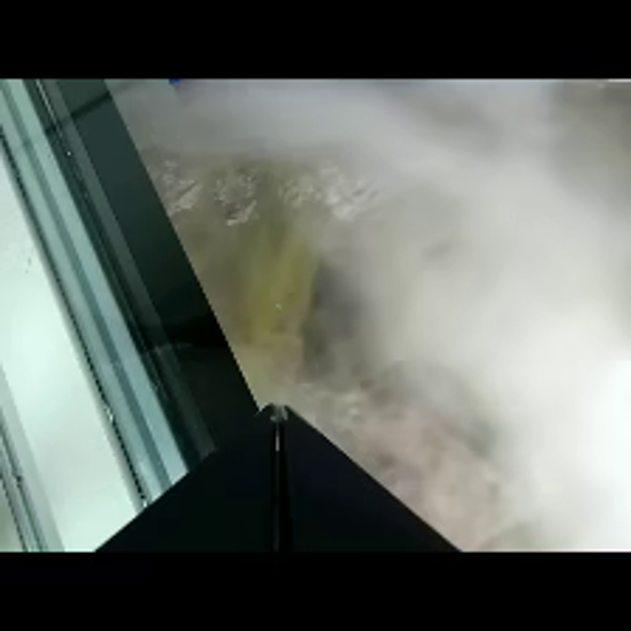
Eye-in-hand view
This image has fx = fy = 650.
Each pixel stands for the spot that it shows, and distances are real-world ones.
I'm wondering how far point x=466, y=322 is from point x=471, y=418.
6.8 cm.
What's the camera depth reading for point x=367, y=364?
46.5 cm.
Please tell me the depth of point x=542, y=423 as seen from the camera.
42.8 cm.
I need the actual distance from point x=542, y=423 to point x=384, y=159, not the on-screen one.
23.1 cm.
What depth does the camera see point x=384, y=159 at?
50.6 cm.
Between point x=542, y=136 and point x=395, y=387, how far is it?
21.6 cm.
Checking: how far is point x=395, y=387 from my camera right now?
45.7 cm.
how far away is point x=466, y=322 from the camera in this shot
45.8 cm.
